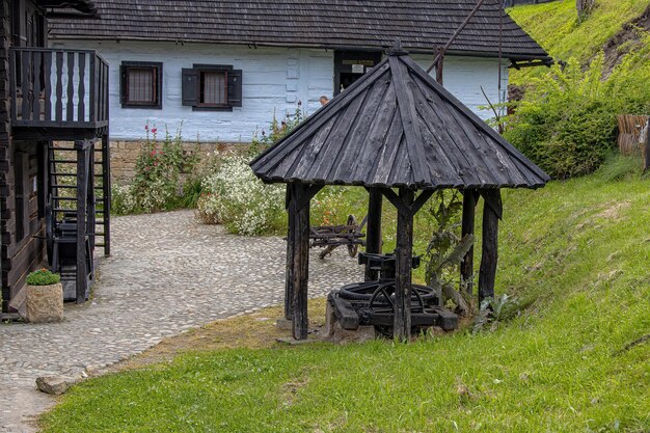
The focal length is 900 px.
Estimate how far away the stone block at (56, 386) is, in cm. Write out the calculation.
Endpoints: (35, 380), (75, 383)
Real span ~ 36.2 cm
Span in pixels = sqrt((75 - 35)**2 + (383 - 380)**2) = 40 px
Depth = focal length * real span / span in pixels = 900 * 36.2 / 40 = 814.5 cm
